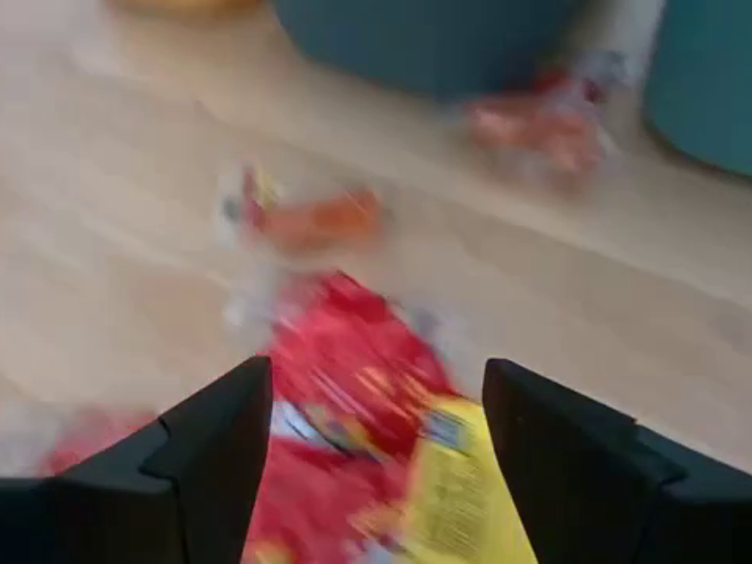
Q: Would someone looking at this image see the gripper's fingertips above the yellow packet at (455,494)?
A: Yes.
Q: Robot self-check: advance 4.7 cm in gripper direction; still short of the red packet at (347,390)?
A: no
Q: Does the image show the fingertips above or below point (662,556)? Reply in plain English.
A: In the image, the fingertips are above point (662,556).
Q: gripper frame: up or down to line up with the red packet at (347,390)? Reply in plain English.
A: In the gripper frame, pointing straight at the red packet at (347,390) requires the gripper to move down.
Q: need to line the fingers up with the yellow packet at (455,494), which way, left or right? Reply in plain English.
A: To center on the yellow packet at (455,494), the arm must translate right.
